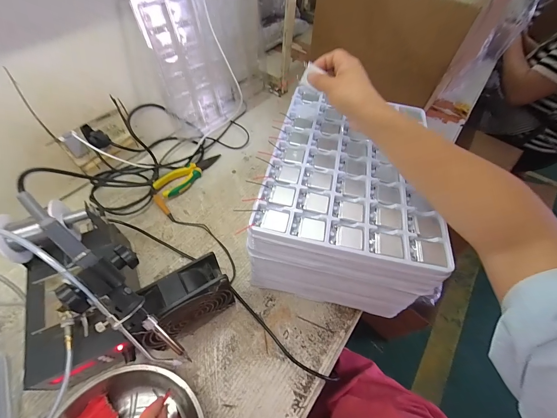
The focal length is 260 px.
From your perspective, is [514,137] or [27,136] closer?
[27,136]

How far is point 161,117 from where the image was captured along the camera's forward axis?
1.864 feet

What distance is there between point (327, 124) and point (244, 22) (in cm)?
34.9

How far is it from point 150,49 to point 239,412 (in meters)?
0.587

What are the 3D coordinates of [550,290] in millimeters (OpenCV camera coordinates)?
(205, 61, 192)

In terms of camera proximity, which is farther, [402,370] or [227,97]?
[402,370]

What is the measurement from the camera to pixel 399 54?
58.4 cm

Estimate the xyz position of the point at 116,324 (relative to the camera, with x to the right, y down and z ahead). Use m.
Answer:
(-0.149, 0.106, 0.235)

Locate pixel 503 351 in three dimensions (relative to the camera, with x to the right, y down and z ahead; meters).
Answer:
(0.198, 0.126, 0.225)

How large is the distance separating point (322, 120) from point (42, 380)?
0.498 m

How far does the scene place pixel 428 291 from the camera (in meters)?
0.303

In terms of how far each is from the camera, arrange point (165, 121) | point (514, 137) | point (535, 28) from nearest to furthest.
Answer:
point (165, 121) < point (514, 137) < point (535, 28)

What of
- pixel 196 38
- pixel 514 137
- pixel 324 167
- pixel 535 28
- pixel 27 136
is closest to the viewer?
pixel 324 167

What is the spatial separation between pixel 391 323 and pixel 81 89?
1069mm

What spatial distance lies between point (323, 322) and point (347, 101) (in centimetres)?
31.5

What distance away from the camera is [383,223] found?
312 millimetres

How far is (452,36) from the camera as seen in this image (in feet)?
1.621

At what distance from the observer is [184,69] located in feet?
1.689

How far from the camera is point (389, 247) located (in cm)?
29.3

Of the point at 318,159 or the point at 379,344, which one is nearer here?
the point at 318,159

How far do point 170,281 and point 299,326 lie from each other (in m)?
0.205

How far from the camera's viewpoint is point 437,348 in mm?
920

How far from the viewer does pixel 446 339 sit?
90.3 cm
